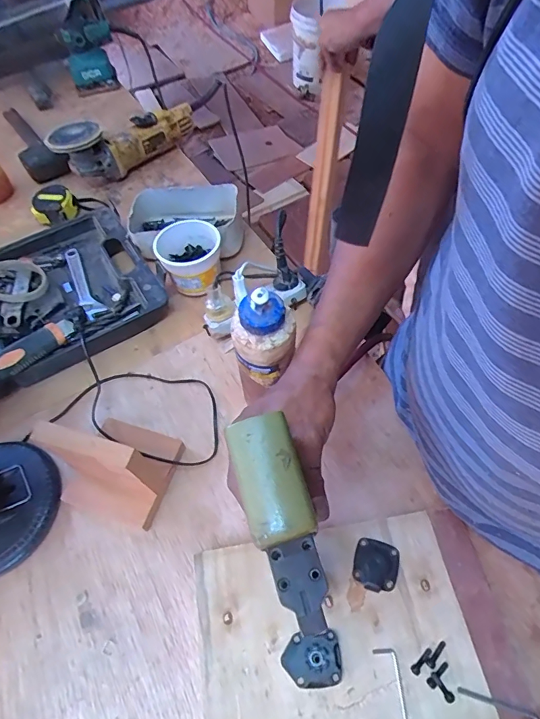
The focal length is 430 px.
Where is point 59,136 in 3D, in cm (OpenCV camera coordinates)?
(-36.7, -38.8, 75.2)

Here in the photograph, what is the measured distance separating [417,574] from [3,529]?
0.433 meters

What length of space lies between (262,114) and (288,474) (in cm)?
244.5

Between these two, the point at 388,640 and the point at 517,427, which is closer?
the point at 517,427

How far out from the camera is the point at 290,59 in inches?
96.91

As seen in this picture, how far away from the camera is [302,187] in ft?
6.486

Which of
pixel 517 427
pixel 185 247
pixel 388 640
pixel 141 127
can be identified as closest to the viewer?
pixel 517 427

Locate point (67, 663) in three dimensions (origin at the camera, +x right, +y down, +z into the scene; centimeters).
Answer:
(-19.1, 28.7, 40.8)

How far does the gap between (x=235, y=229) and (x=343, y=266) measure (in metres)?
0.326

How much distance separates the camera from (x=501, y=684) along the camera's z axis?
1.235ft

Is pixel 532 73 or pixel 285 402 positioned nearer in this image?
pixel 532 73

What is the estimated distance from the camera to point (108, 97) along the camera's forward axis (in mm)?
1078

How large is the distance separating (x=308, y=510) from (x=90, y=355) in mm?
430

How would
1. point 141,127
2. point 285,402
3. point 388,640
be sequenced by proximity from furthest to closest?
1. point 141,127
2. point 388,640
3. point 285,402

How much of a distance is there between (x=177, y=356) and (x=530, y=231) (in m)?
0.469

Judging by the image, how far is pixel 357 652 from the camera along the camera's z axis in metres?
0.397

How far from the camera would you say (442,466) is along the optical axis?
373mm

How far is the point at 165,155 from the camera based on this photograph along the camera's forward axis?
885 millimetres

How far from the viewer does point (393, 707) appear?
37.5 cm

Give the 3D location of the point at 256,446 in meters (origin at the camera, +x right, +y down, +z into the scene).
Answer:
(-0.009, 0.058, 0.286)

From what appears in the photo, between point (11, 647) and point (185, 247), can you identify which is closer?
point (11, 647)

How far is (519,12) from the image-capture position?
18.5 cm

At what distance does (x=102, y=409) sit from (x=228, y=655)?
30.5 cm
